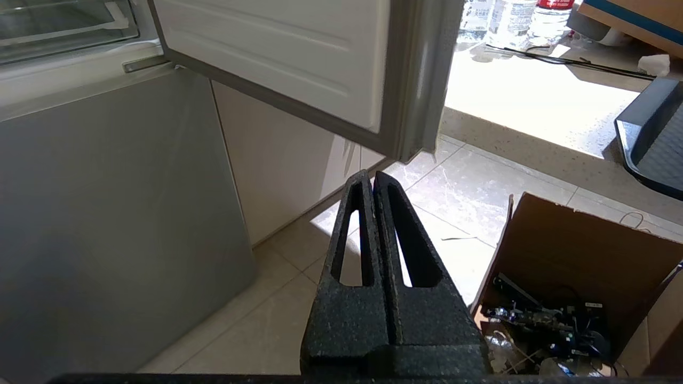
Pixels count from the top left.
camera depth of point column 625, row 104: 45.4 centimetres
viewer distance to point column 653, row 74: 52.6 centimetres
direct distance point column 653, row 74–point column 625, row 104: 14.2 centimetres
